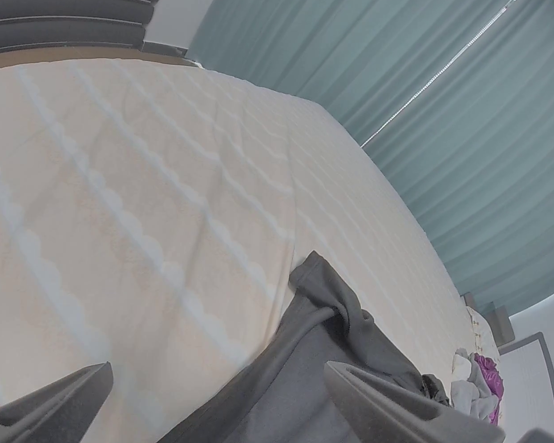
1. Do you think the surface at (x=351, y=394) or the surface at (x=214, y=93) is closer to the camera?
surface at (x=351, y=394)
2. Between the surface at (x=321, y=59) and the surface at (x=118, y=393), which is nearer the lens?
surface at (x=118, y=393)
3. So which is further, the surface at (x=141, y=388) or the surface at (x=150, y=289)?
surface at (x=150, y=289)
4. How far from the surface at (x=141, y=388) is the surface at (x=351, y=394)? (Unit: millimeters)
126
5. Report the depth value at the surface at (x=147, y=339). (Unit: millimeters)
125
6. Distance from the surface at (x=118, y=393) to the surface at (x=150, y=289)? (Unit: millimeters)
77
